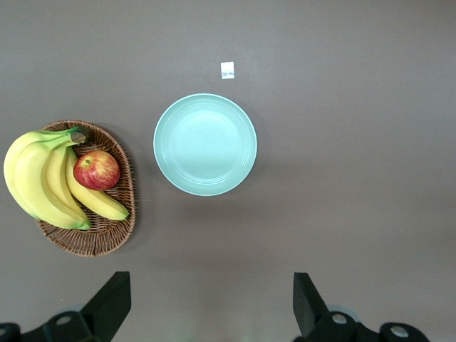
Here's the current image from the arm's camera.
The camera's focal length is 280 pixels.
The red-yellow apple is out of line with the gripper, and to fix that it must be moved in the image to the right.
The small white tag at (x=226, y=67) reaches the red-yellow apple at (x=97, y=169) after moving, by the camera's directions, 22.8 centimetres left, 19.2 centimetres down and 3.3 centimetres back.
Vertical direction in the photo, the pale mint-green plate at (x=204, y=137) to the small white tag: up.
From the camera's view, relative to the pale mint-green plate at (x=204, y=137), the red-yellow apple is on the left.
